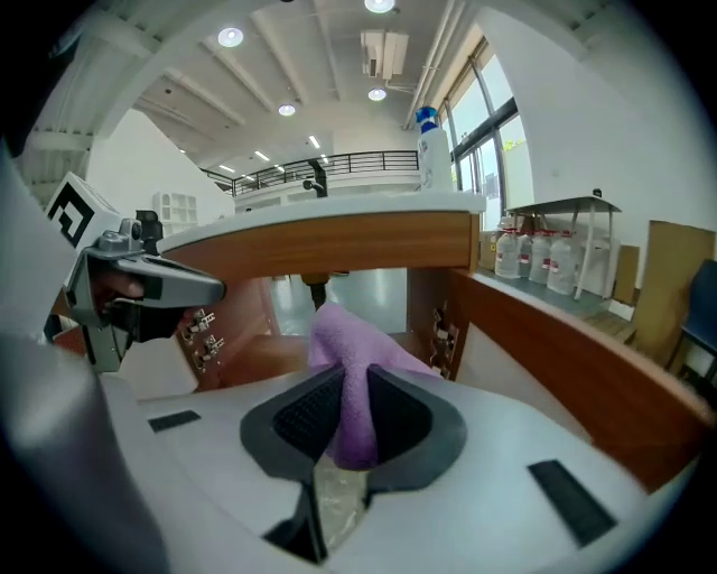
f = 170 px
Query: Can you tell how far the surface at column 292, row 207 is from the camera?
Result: around 20.1 centimetres
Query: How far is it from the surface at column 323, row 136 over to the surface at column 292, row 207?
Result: around 792.9 centimetres
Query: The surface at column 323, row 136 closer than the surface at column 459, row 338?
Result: nope
